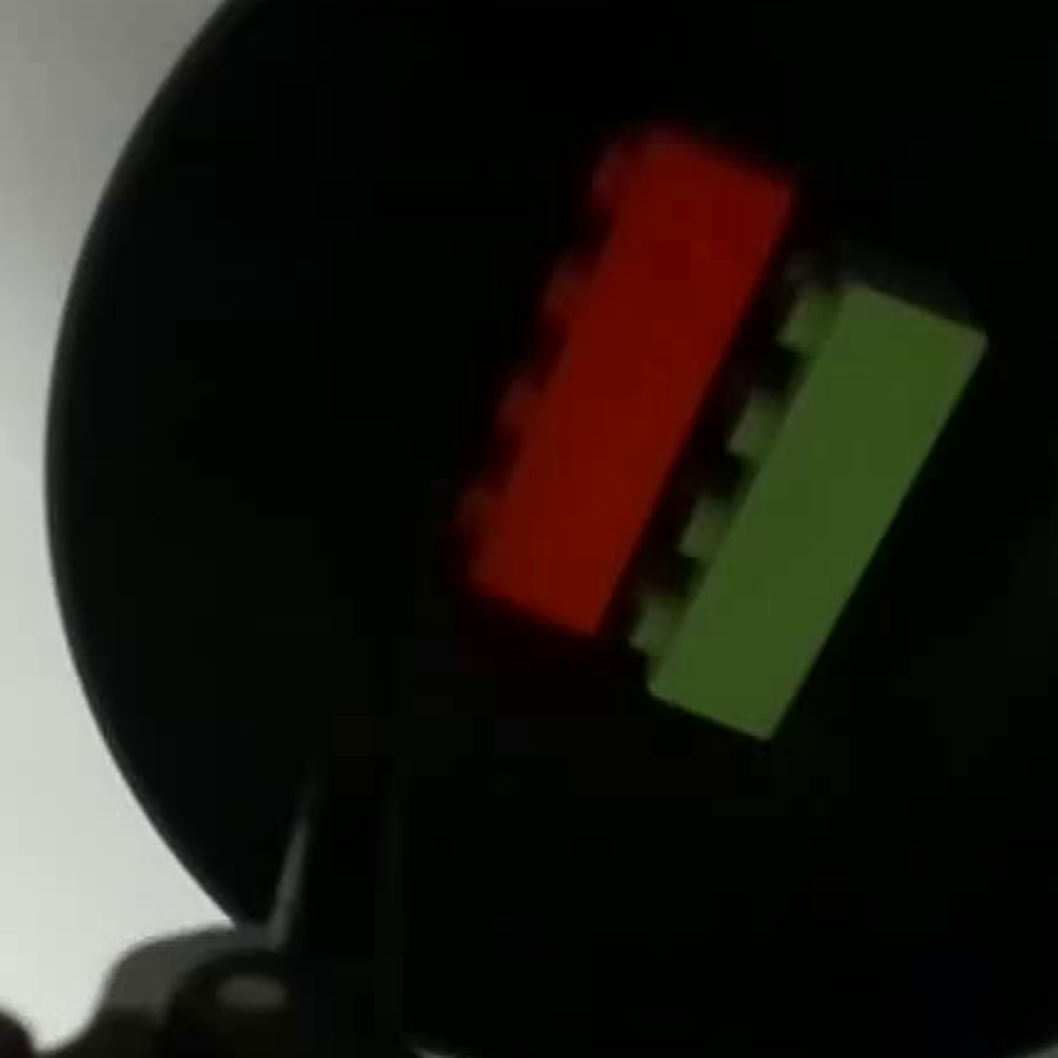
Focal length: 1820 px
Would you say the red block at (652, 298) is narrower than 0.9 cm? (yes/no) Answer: No.
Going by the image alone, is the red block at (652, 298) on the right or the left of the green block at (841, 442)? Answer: Left.
